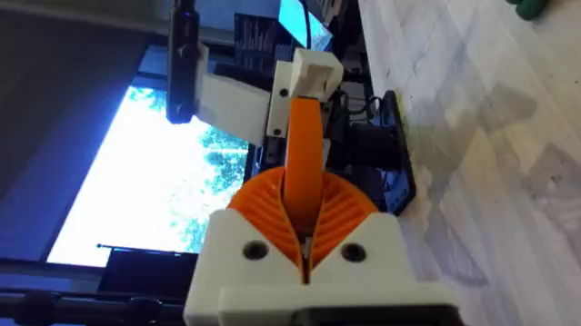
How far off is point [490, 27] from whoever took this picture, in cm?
31.2 centimeters
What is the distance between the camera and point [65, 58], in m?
3.073 meters
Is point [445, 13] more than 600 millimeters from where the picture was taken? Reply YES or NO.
NO
